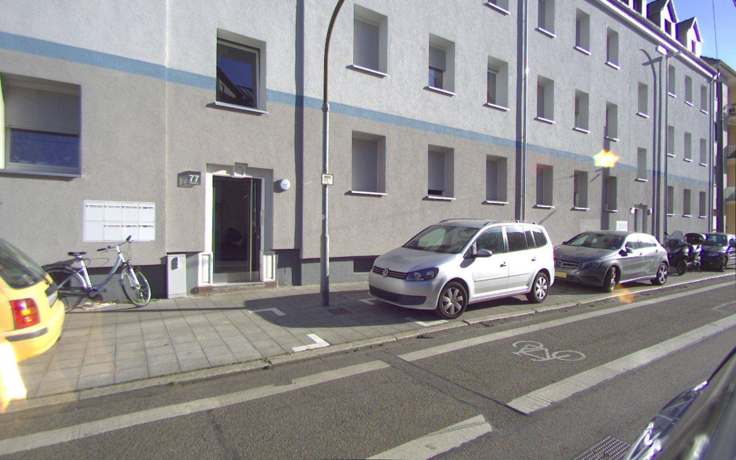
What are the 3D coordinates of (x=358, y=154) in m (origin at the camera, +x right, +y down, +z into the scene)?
(-0.12, -1.80, 9.98)

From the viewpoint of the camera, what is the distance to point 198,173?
7550mm

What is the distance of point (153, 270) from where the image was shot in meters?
7.18

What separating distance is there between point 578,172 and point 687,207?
10.6 metres

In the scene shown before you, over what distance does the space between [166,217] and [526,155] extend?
36.9ft

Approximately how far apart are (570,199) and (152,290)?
1436cm

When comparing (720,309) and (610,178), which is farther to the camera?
(610,178)

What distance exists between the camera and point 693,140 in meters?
21.8

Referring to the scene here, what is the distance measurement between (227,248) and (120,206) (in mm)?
3885

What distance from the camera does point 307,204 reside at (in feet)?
28.8

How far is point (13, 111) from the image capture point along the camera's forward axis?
6295 mm

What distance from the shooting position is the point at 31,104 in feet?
21.0

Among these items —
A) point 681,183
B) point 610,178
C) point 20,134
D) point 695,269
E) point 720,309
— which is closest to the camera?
point 20,134

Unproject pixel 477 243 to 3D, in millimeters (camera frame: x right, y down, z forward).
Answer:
(2069, 315, 6857)

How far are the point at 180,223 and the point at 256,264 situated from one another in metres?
1.84

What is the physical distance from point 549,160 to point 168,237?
1274 cm

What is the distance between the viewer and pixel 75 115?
6731 millimetres

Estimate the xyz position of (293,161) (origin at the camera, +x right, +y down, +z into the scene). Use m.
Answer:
(-1.57, -1.39, 8.65)

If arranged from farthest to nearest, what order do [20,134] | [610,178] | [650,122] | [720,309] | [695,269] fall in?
[650,122] → [610,178] → [695,269] → [720,309] → [20,134]

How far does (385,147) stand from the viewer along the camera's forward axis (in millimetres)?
10034

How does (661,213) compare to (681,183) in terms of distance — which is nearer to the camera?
(661,213)

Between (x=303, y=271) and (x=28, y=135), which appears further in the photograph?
(x=303, y=271)

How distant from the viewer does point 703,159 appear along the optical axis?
74.3 ft
